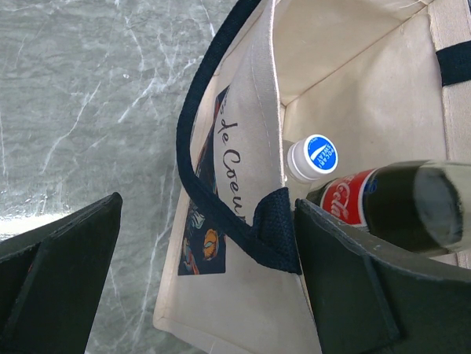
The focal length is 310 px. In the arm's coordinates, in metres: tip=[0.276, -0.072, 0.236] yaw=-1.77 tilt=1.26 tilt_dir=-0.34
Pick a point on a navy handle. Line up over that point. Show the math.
Navy handle: at (271, 228)
Where the gripper would land: (132, 245)
Gap right in the picture ≈ 0.023 m
Gap up in the picture ≈ -0.013 m (as if seen from straight overhead; perspective puts the point's pixel above the landing spot)
Picture right, in the arm's axes = (cos(yaw), sin(yaw)) = (cos(-1.77), sin(-1.77)) = (-0.198, -0.980)
Picture up, in the arm's axes = (-sin(yaw), cos(yaw)) = (0.980, -0.198)
Move = gap right · picture right + gap up · picture up = 0.023 · (-0.198, -0.980) + (-0.013) · (0.980, -0.198) = (-0.017, -0.020) m
Goal = tip + move = (0.276, -0.072) + (-0.017, -0.020) = (0.259, -0.092) m
Distance to move = √((-0.017)² + (-0.020)²) = 0.026 m
Already lined up (within 0.02 m)? 0.026 ≥ 0.02, so no
